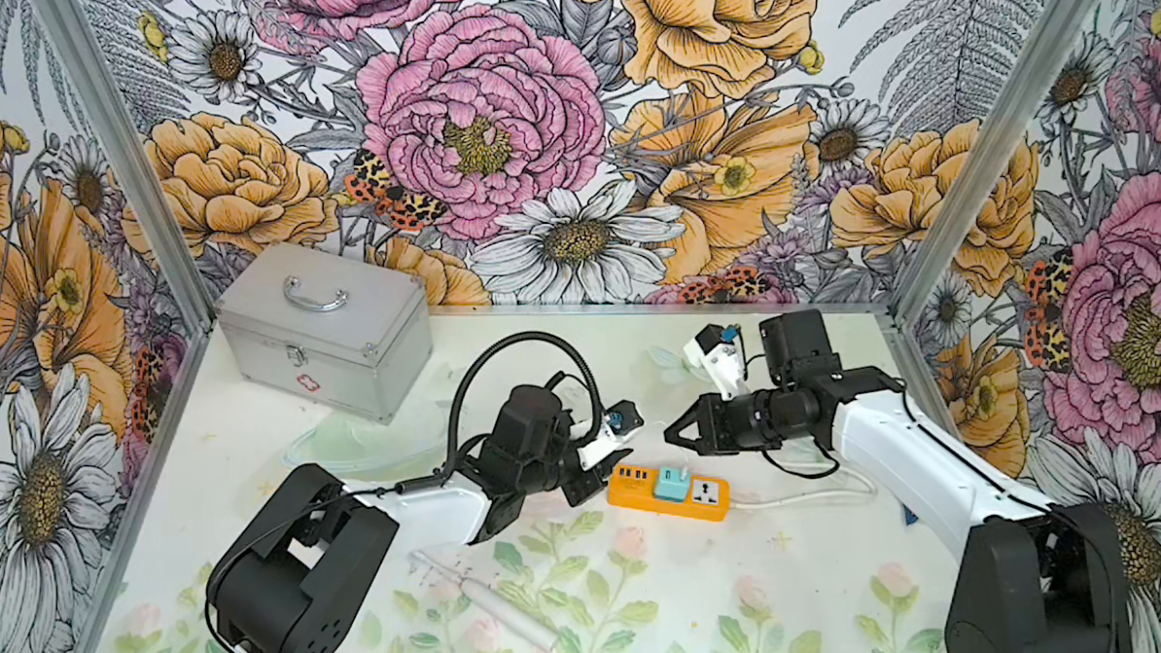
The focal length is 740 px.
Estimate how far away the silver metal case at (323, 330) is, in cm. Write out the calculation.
Opposite edges: (311, 400), (335, 261)
True size ~ 20.6 cm
Size in pixels = sqrt((335 - 311)**2 + (400 - 261)**2) = 141 px
Distance = focal length * true size / size in pixels = 740 * 20.6 / 141 = 108.1 cm
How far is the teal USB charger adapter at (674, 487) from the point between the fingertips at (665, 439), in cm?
8.6
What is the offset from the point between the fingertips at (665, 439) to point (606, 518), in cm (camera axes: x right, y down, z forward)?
-6.1, 11.4, 9.7
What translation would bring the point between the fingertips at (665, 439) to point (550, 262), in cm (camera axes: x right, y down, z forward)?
-12.8, -26.4, 31.7
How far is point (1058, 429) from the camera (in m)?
0.926
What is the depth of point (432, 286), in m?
1.242
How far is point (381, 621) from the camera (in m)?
0.905
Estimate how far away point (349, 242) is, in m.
1.171
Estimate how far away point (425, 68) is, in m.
0.952
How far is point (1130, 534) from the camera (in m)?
0.823
